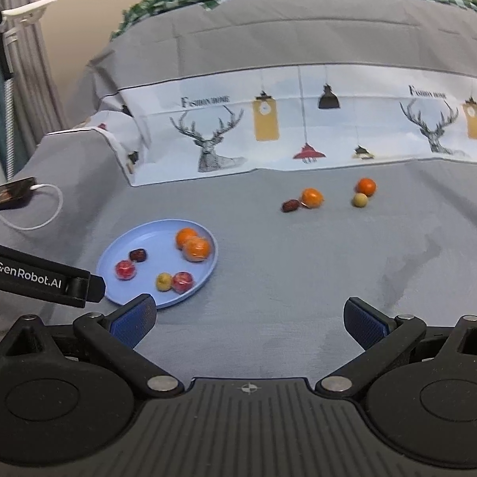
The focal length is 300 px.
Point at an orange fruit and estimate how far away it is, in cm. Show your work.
Position in the image: (197, 248)
Edge pixels: (182, 249), (211, 249)
Span in the image = 211 - 182 = 29 px
Physical span: about 4.5 cm
Depth = focal length * physical span / span in the image = 300 * 4.5 / 29 = 46.6 cm
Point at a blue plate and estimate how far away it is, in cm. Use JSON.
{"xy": [155, 235], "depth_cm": 51.6}
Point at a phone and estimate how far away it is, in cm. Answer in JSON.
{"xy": [15, 194], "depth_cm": 37.7}
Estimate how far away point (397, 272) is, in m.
0.389
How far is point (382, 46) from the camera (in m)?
0.620
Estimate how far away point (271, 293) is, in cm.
39.9
